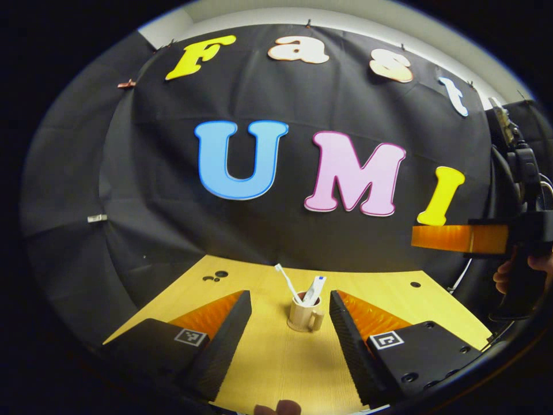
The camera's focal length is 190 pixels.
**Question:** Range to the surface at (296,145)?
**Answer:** 60.7 cm

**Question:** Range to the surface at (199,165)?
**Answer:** 65.1 cm

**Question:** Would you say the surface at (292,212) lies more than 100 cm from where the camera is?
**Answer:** nope

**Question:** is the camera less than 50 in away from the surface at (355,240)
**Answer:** yep

